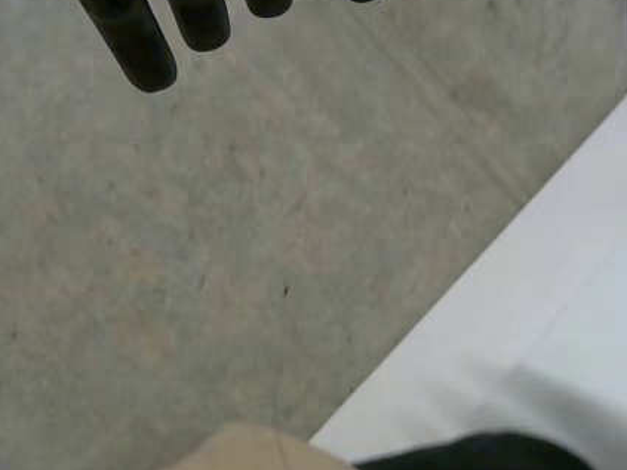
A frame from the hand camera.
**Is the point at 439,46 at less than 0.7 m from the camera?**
Yes.

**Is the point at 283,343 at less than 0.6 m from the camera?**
Yes.

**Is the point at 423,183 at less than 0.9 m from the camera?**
Yes.

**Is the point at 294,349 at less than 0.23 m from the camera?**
No.

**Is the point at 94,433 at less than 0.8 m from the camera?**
Yes.

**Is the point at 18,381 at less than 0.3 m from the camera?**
No.

